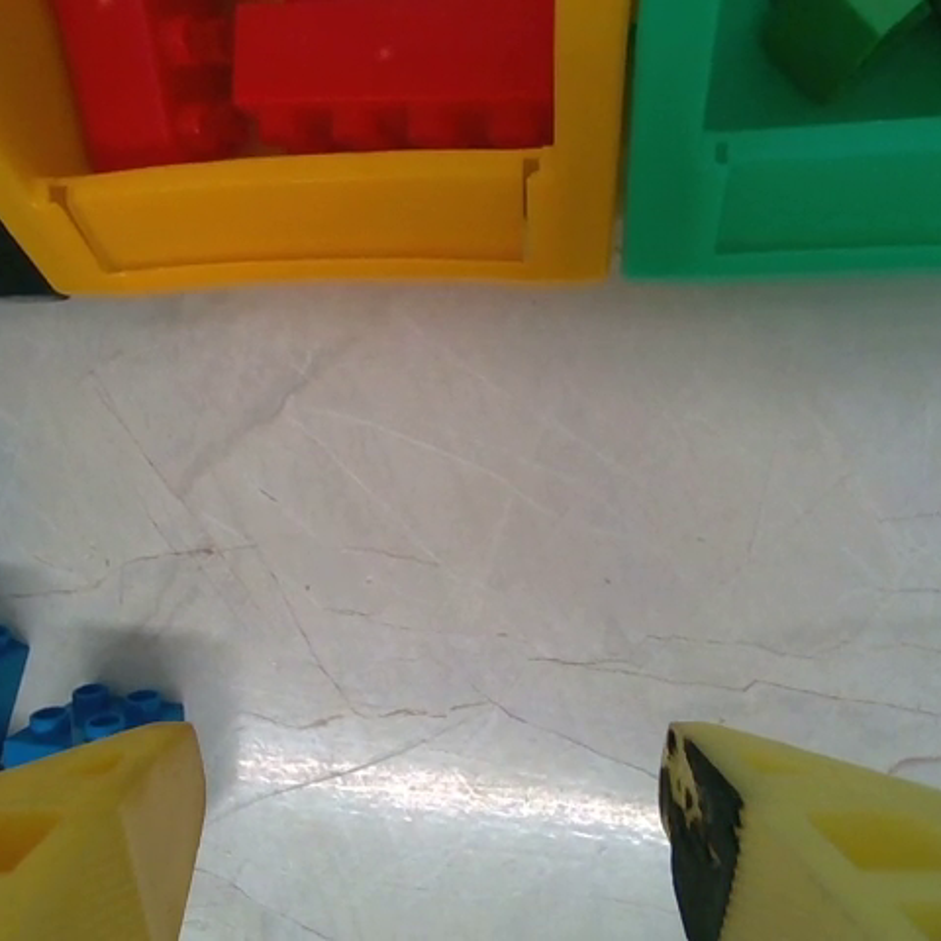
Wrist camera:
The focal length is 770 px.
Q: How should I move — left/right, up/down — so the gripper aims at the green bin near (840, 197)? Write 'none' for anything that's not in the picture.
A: right: 6.7 cm and up: 5.8 cm
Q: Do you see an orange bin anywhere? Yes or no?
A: yes
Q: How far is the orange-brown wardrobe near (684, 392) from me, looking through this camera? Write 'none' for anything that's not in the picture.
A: none
